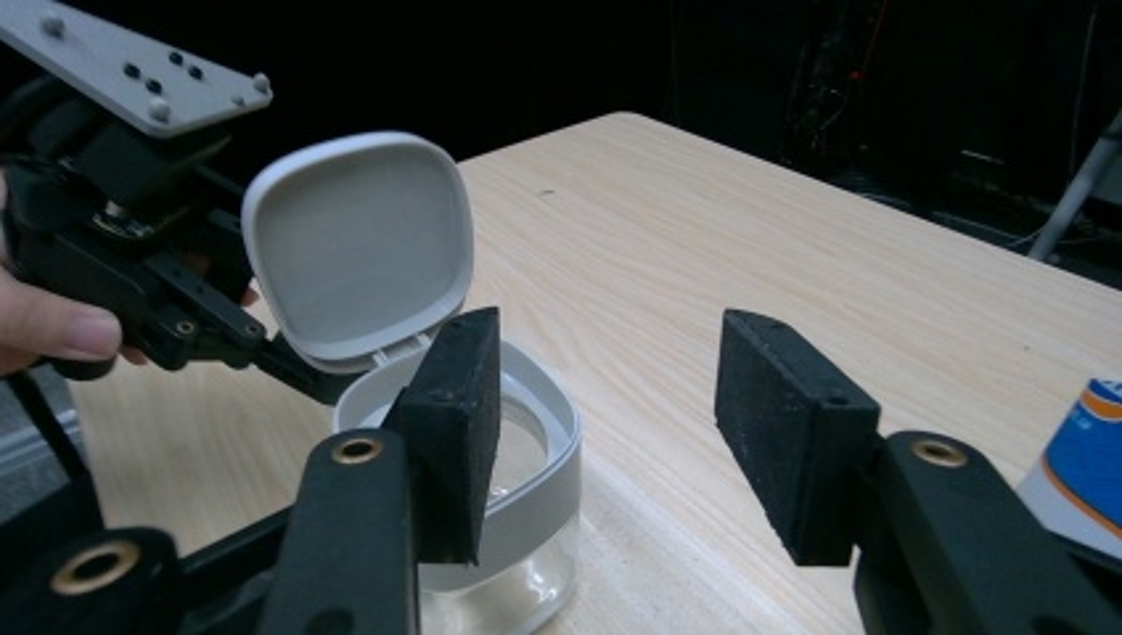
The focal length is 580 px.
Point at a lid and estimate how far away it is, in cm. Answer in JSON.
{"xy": [355, 212], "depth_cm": 19.6}
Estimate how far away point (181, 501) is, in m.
0.283
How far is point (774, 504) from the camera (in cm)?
8.2
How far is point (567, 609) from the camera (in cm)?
24.2
